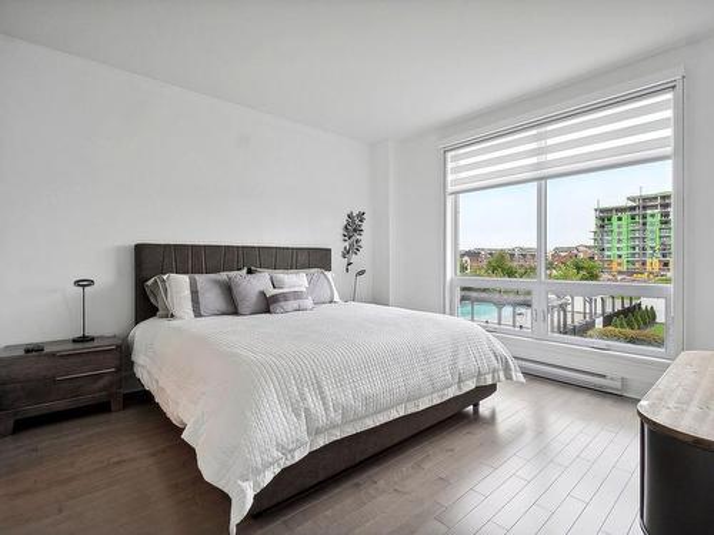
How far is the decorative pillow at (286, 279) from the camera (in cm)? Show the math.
Opposite edges: (271, 280), (307, 280)
Actual size ≈ 32.9 cm
Apparent size = 307 - 271 = 36 px
Focal length ≈ 370 px
Distance = focal length * actual size / apparent size = 370 * 32.9 / 36 = 338.1 cm
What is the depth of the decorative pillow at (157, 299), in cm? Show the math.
Opposite edges: (155, 275), (160, 317)
Actual size ≈ 34.3 cm
Apparent size = sqrt((160 - 155)^2 + (317 - 275)^2) = 42 px
Distance = focal length * actual size / apparent size = 370 * 34.3 / 42 = 302.2 cm
